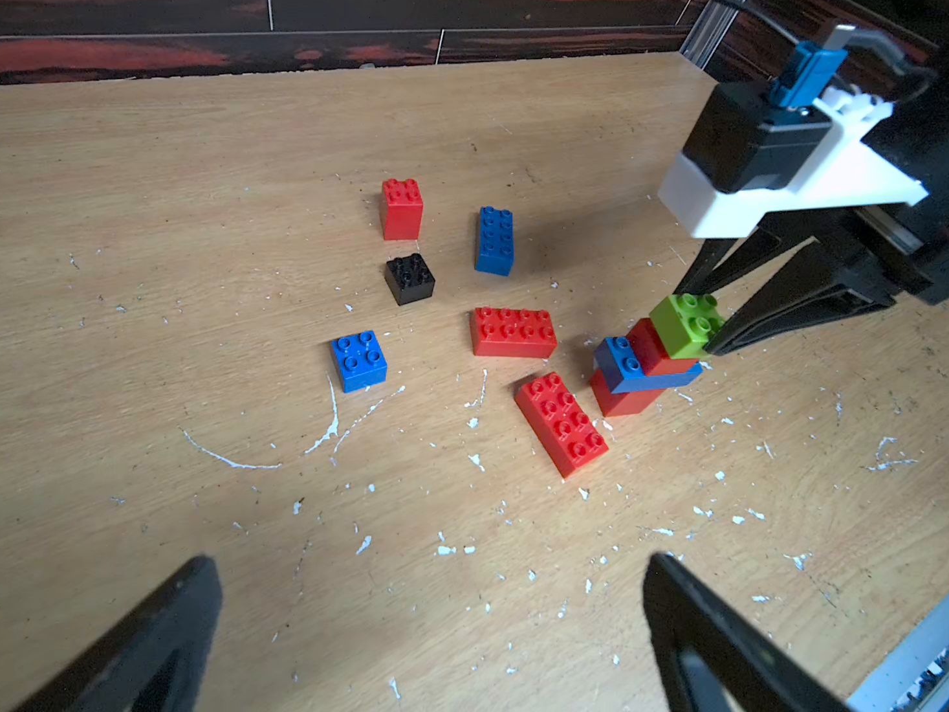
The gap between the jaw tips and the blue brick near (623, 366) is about 23.6 centimeters.
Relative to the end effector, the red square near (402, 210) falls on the left.
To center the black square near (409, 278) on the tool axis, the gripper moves 0.8 centimeters left and 3.9 centimeters down.
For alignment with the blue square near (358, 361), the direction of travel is left.
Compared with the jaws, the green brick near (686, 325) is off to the right.
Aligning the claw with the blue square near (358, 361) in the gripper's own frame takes 4.2 centimeters left and 7.0 centimeters down.
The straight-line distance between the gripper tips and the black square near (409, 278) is 27.1 centimeters.
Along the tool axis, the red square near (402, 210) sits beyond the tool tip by 31.6 centimeters.
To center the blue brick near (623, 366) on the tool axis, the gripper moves 13.5 centimeters right and 6.4 centimeters down.
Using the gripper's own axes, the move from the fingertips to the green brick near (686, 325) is 15.4 centimeters right, 2.5 centimeters down and 16.2 centimeters forward.
